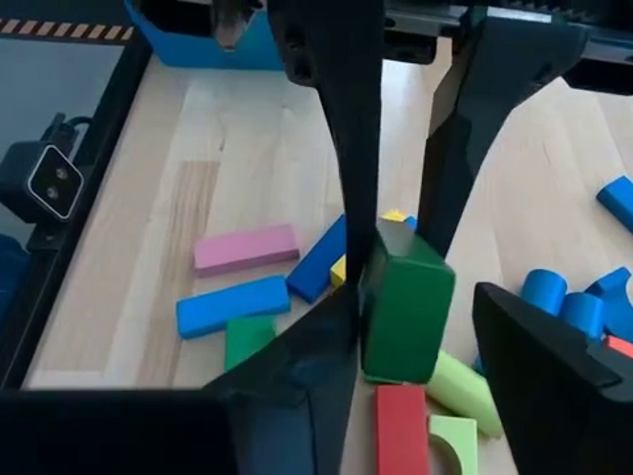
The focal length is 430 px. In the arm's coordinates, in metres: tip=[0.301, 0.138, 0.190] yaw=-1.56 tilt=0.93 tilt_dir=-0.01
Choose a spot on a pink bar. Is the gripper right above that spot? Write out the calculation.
Pink bar: at (245, 247)
Where the gripper would land: (414, 309)
Error right in the picture ≈ -0.103 m
Error up in the picture ≈ 0.124 m
Picture right, in the arm's axes = (cos(yaw), sin(yaw)) = (cos(-1.56), sin(-1.56)) = (0.011, -1.000)
Picture up, in the arm's axes = (-sin(yaw), cos(yaw)) = (1.000, 0.011)
Move = error right × picture right + error up × picture up = -0.103 × (0.011, -1.000) + 0.124 × (1.000, 0.011) = (0.123, 0.104) m
Goal = tip + move = (0.301, 0.138) + (0.123, 0.104) = (0.424, 0.242) m
Distance to move = √(0.123² + 0.104²) = 0.161 m
Lined up (within 0.02 m)? 0.161 ≥ 0.02, so no
